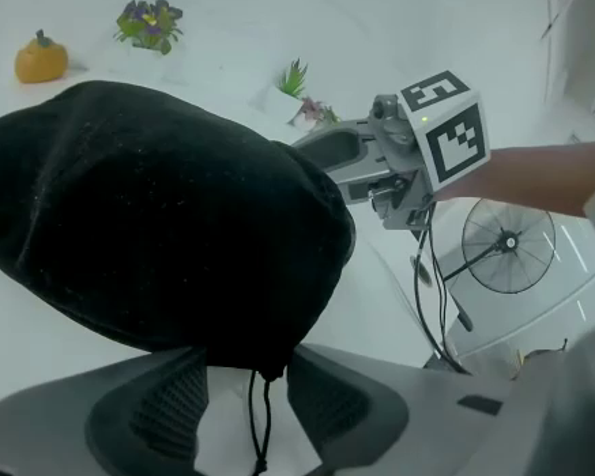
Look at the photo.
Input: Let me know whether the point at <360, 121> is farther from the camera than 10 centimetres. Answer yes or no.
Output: yes
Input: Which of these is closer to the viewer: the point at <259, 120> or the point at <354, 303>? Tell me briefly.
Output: That would be the point at <354, 303>.
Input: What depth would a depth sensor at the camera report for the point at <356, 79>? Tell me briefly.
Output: Roughly 52.2 centimetres.
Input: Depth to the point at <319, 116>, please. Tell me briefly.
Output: Its depth is about 49.5 centimetres.
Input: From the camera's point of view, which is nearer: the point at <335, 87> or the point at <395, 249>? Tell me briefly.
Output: The point at <395, 249> sits closer.
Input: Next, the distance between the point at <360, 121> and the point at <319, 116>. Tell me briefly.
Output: Roughly 32.4 centimetres.
